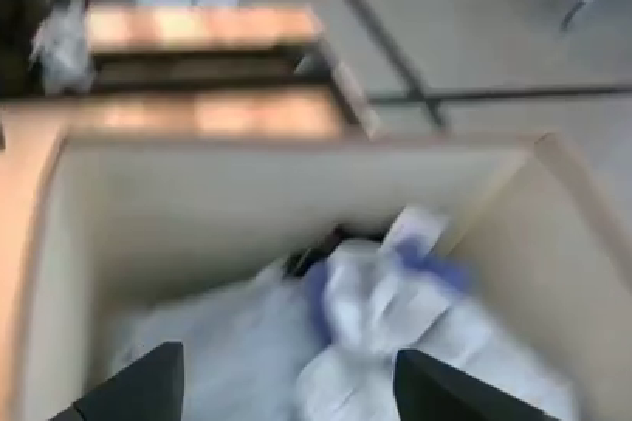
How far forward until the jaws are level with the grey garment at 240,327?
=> 0.165 m.
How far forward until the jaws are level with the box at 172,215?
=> 0.216 m.
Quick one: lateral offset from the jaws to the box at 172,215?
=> Left 0.057 m.
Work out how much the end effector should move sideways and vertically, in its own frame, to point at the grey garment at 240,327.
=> Left 0.013 m, then down 0.071 m.
